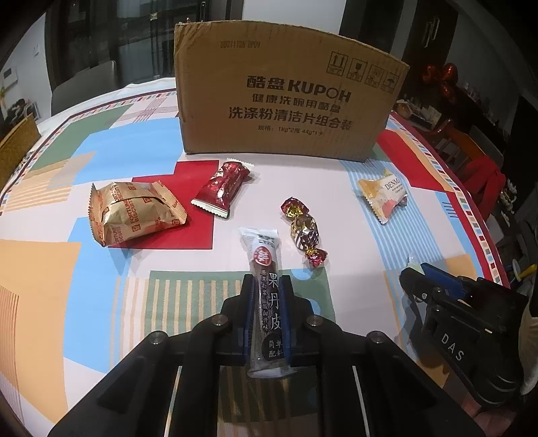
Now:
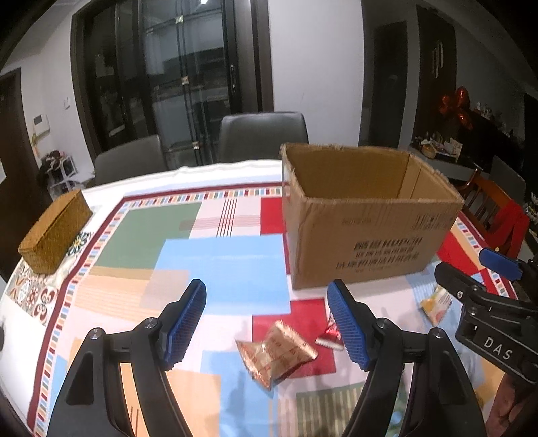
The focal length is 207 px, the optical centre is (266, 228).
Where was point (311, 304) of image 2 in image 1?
[201, 165]
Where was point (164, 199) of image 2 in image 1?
[102, 108]
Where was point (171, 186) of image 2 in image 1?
[113, 98]
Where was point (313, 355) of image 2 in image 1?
[182, 219]
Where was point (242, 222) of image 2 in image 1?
[162, 111]
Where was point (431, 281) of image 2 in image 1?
[376, 173]
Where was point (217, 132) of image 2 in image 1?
hidden
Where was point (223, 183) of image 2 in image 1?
[160, 89]
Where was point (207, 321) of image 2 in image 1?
hidden
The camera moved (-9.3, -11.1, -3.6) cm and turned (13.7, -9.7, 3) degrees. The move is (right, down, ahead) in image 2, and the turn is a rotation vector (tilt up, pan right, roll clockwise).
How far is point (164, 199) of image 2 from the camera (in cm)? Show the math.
In image 1: (102, 108)
Lens distortion: too large to triangulate
Depth by eye ~ 48.9 cm
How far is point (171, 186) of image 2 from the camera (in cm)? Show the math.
In image 1: (113, 98)
Lens distortion: too large to triangulate
Depth by eye ~ 54.1 cm
